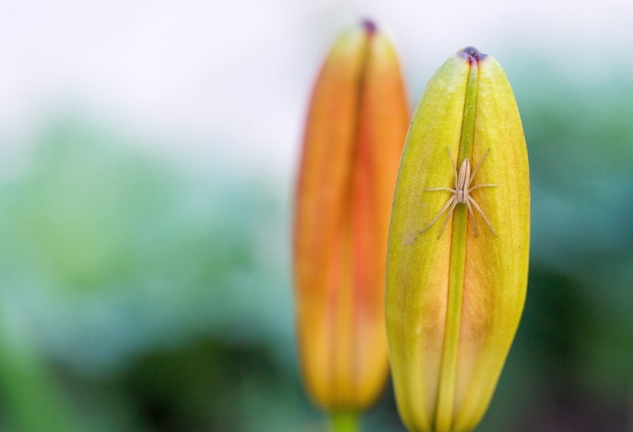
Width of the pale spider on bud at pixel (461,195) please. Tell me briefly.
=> It's about 0.013 m across.
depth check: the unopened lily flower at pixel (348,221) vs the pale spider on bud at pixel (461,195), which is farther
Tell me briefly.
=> The more distant is the unopened lily flower.
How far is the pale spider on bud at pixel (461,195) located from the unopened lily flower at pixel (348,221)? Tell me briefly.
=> ~0.049 m
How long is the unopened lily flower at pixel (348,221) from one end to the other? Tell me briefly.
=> Roughly 0.073 m at its longest.
